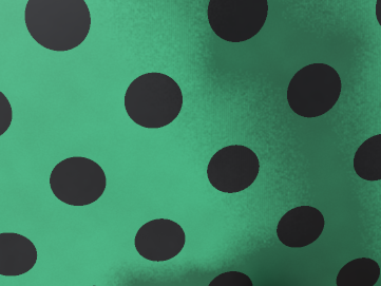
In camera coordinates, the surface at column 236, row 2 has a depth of 176 mm.
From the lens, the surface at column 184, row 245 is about 215 mm away.
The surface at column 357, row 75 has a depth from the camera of 195 mm.
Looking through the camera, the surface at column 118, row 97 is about 183 mm away.
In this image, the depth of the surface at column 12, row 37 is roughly 168 mm.
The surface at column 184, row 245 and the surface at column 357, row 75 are 106 mm apart.
